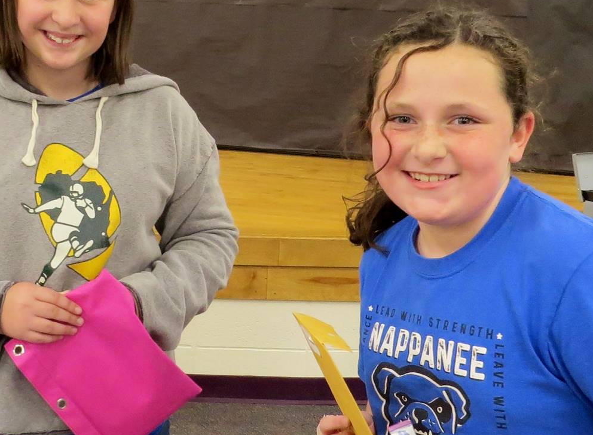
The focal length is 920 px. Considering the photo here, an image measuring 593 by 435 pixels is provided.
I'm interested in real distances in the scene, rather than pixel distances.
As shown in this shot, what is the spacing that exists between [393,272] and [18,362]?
0.50 m

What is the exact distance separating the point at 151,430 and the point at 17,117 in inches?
19.3

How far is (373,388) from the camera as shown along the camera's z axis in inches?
43.3

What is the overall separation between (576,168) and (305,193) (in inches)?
39.0

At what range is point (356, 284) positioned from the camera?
2.94 meters

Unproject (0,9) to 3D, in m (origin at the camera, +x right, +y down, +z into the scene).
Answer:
(-0.42, -0.30, 1.29)

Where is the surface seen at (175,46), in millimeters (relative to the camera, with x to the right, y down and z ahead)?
(-604, -851, 4573)

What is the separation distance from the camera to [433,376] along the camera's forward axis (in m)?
1.01

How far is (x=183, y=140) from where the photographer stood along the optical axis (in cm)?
139

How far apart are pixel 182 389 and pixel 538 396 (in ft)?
1.73

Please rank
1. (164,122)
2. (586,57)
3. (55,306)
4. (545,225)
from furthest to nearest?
(586,57) > (164,122) > (55,306) > (545,225)

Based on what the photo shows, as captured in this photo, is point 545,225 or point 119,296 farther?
point 119,296

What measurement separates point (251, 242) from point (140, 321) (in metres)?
1.63

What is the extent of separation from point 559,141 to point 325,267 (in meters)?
1.85

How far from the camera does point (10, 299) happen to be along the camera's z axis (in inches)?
46.5

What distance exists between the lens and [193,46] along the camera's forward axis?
4.56 metres

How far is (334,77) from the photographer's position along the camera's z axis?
4476 millimetres

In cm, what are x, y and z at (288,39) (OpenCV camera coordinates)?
(-4, -86, 447)

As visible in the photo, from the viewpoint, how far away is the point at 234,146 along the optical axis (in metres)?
4.64

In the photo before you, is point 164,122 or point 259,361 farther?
point 259,361

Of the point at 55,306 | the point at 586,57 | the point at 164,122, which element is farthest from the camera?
the point at 586,57

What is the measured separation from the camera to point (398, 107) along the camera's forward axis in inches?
40.2

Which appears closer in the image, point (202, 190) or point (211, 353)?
point (202, 190)
